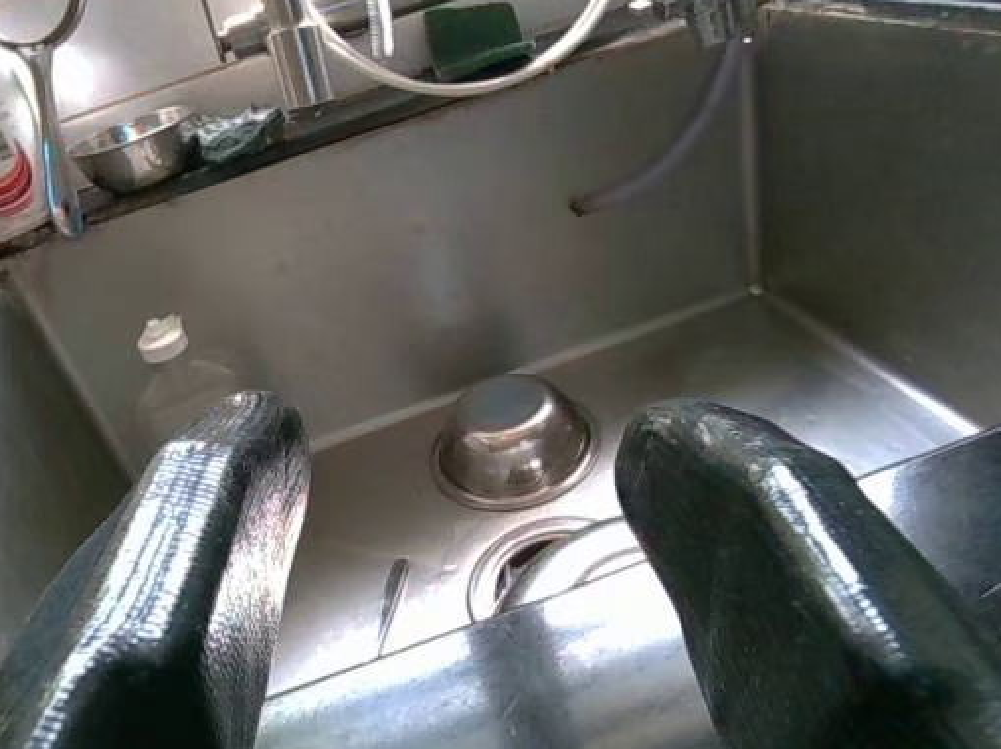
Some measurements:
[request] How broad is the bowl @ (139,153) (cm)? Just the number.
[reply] 7.2
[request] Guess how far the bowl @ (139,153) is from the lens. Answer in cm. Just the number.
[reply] 50.0
